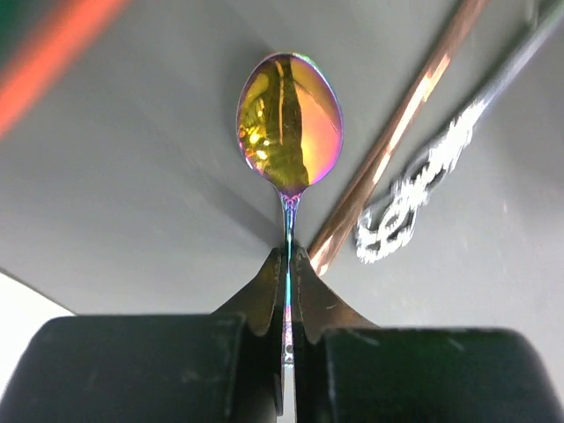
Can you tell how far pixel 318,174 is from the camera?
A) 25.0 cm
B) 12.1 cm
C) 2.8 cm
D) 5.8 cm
B
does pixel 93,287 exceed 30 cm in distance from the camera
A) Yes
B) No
B
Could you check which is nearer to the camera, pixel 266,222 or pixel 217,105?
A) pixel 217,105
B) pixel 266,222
A
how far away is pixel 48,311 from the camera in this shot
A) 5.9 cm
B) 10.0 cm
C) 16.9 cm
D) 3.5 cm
C
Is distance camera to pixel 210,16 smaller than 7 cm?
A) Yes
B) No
B
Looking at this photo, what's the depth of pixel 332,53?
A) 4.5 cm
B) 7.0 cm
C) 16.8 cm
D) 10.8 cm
D
